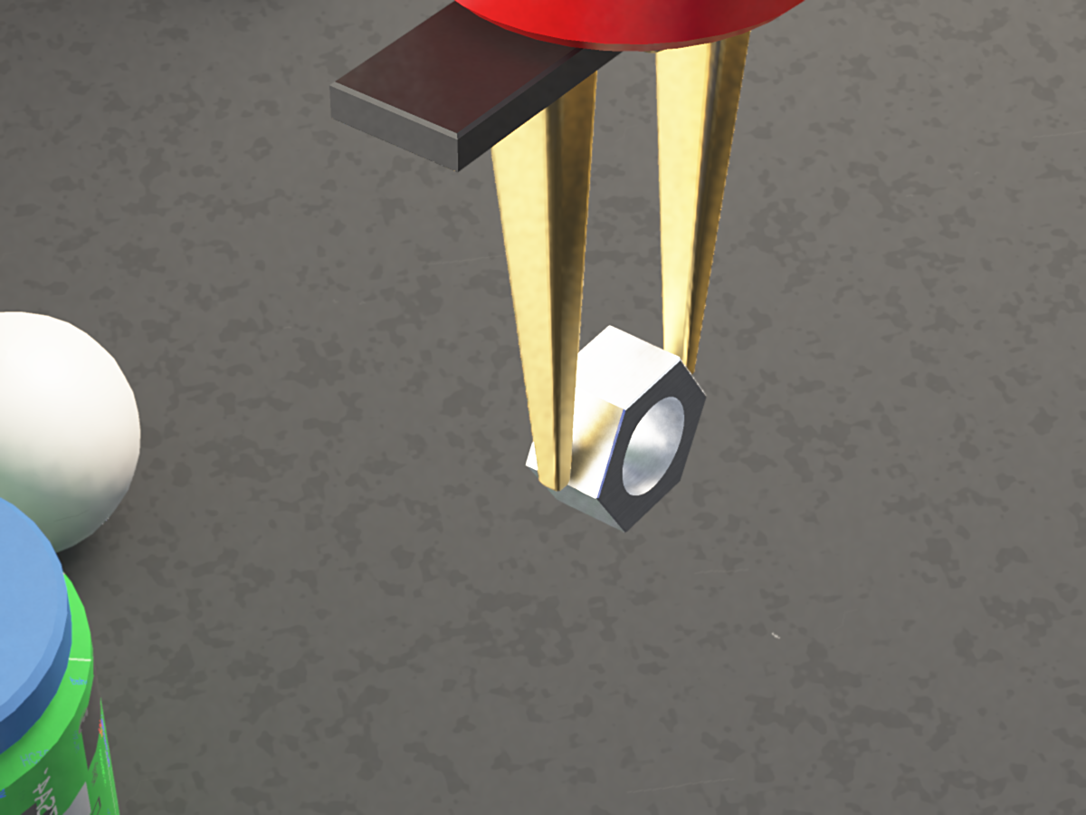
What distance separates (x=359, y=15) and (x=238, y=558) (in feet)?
0.72

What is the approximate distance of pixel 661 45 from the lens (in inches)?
16.21

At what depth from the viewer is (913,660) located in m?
0.84

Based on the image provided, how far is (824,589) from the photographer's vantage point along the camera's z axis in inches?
33.75

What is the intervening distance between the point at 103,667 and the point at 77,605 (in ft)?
0.36

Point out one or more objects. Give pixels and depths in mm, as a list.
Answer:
- nut (628, 428): 477 mm

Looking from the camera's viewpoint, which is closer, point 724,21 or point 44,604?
point 724,21

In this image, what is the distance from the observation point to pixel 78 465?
82.0cm

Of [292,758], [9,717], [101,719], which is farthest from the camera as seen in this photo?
[292,758]

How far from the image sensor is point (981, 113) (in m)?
0.98

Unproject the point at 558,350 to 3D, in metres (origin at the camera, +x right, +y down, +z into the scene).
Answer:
(0.002, -0.008, 0.456)

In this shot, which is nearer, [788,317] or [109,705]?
[109,705]

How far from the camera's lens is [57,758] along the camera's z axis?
71.1 centimetres

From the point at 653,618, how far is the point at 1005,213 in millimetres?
189

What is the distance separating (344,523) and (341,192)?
0.421ft

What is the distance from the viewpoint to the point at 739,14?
1.350 feet

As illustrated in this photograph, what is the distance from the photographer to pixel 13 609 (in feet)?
2.32

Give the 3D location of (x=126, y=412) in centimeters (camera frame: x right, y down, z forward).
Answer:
(-11.1, 0.1, 83.5)
